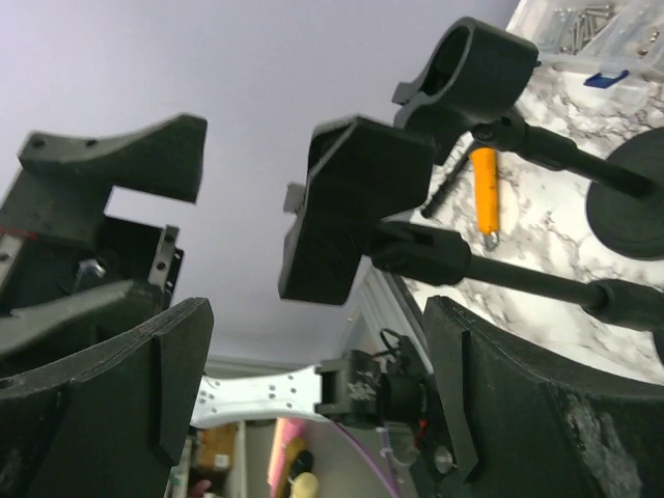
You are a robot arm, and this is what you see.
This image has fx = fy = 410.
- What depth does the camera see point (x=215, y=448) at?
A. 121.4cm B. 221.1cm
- B
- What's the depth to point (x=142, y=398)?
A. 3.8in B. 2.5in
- A
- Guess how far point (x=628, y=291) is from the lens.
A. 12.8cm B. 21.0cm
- B
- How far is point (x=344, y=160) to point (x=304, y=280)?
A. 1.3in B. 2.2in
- B
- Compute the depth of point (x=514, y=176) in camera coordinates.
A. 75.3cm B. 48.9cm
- B
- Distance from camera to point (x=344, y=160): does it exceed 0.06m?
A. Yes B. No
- A
